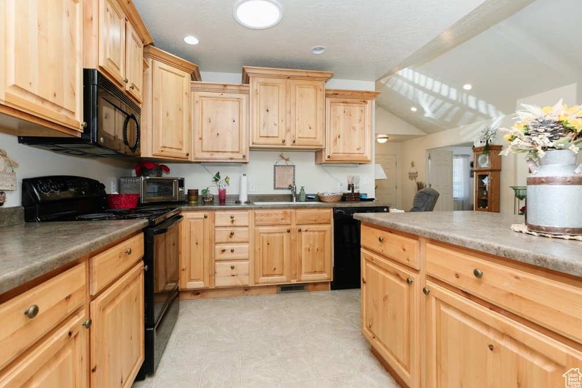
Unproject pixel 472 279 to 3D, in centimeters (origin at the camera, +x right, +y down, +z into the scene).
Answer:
(65, 31, 98)

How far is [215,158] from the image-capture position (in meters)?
2.98

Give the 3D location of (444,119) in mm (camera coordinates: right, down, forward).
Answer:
(3374, -1631, 5948)

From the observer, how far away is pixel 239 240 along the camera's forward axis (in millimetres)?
2741

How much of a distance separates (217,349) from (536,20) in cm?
474

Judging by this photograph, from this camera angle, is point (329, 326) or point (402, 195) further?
point (402, 195)

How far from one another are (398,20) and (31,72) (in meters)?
2.49

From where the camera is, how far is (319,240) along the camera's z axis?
2.91 meters

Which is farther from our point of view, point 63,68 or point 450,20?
point 450,20

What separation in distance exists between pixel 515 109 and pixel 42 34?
6.31 metres

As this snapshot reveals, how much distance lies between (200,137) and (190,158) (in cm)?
26

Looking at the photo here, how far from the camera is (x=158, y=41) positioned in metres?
2.60

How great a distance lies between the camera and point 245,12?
7.09 ft

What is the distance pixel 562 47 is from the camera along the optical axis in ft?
11.1

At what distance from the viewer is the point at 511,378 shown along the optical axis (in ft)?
2.79

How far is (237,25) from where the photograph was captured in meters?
2.34

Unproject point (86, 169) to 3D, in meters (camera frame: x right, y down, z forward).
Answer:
(-1.62, -0.19, 2.12)

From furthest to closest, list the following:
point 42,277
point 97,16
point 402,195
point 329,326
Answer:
point 402,195, point 329,326, point 97,16, point 42,277

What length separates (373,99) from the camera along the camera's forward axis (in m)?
3.38

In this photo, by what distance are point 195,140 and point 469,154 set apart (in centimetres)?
785

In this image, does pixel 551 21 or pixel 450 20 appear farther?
pixel 551 21

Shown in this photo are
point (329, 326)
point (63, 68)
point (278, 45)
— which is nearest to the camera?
point (63, 68)

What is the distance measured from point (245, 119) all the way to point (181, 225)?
134 cm
